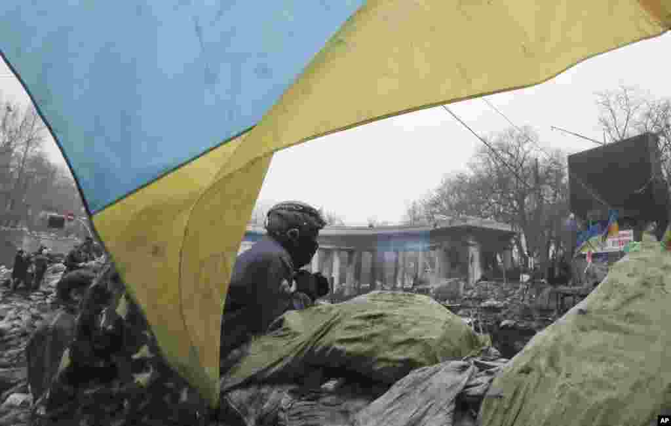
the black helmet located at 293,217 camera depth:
2795 millimetres
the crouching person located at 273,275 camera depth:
2496 millimetres
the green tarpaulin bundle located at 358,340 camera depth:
2108 millimetres
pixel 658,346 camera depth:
1519 millimetres
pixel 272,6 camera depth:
1918 millimetres
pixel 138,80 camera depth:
1920 millimetres
